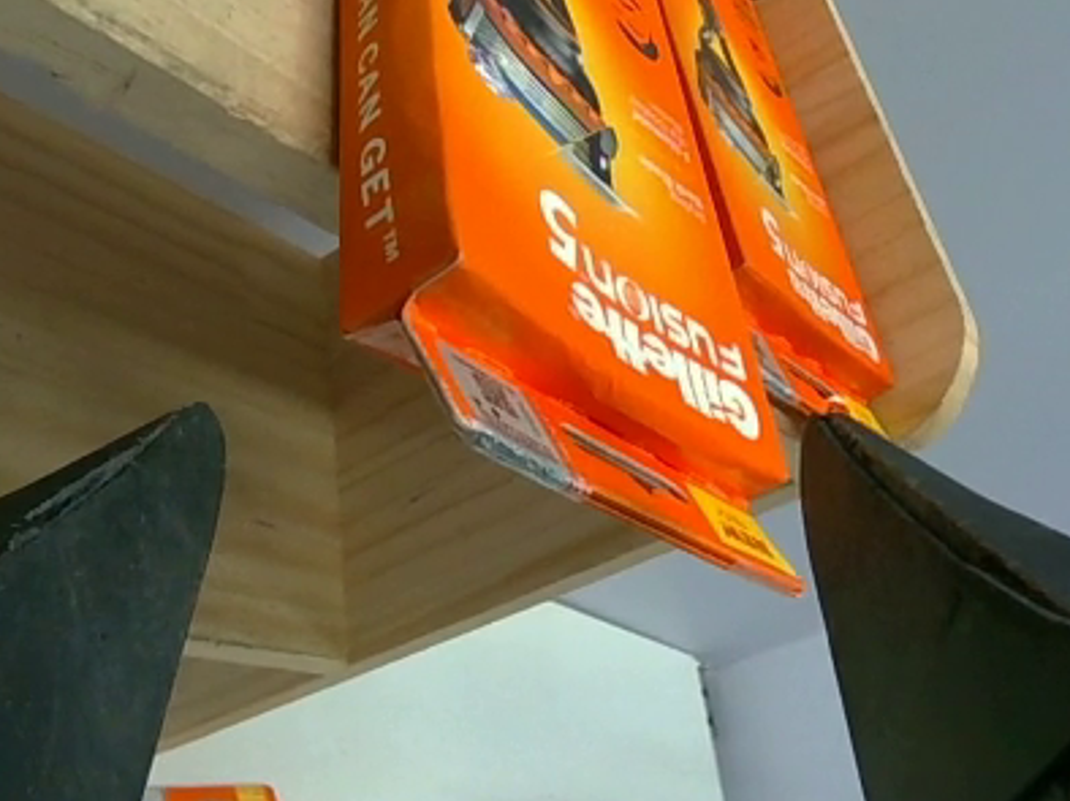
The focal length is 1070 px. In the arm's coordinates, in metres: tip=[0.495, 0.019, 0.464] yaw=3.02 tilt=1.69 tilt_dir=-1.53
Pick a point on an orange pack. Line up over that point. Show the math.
Orange pack: at (530, 232)
Spot straight below the gripper: (479, 448)
Offset right in the image: about -0.003 m
Offset up in the image: about 0.041 m
Image right, in the arm's axes = (cos(yaw), sin(yaw)) = (cos(3.02), sin(3.02)) = (-0.993, 0.121)
Image up, in the arm's axes = (-sin(yaw), cos(yaw)) = (-0.121, -0.993)
Move = offset right * image right + offset up * image up = -0.003 * (-0.993, 0.121) + 0.041 * (-0.121, -0.993) = (-0.002, -0.041) m
New position = tip + move = (0.495, 0.019) + (-0.002, -0.041) = (0.493, -0.022) m
Length of the move = sqrt((-0.002)^2 + (-0.041)^2) = 0.041 m
Lined up to begin with (within 0.02 m)? 0.041 >= 0.02, so no
